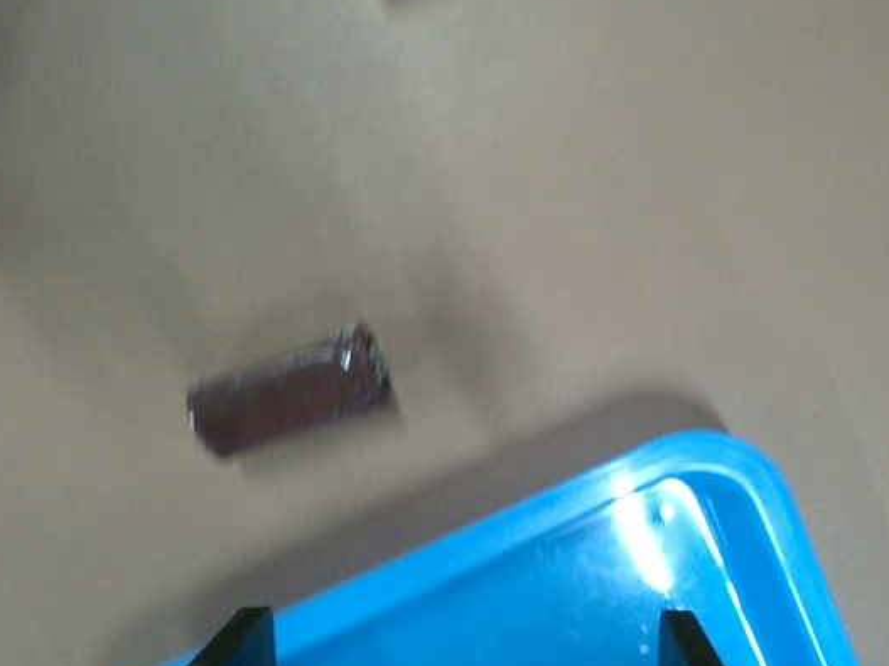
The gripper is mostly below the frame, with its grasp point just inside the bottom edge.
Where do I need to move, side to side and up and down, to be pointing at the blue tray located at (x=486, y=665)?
0.2 cm right and 5.0 cm down in the gripper's frame.
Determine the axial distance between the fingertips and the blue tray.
8.7 cm.
